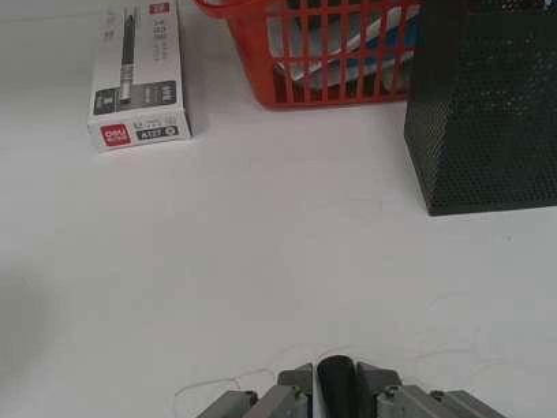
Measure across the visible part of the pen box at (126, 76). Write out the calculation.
Actual size ~ 5.4 cm
Edge pixels: (93, 80), (180, 70)
Size in the image = sqrt((180 - 93)**2 + (80 - 70)**2) = 88 px
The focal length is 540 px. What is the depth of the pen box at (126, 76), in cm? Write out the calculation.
Depth = focal length * actual size / size in the image = 540 * 5.4 / 88 = 33.1 cm
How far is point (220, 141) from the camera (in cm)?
32.7
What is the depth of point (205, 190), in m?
0.300
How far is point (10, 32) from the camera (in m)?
0.419
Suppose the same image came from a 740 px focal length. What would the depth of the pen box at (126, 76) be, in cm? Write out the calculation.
Depth = focal length * actual size / size in the image = 740 * 5.4 / 88 = 45.4 cm
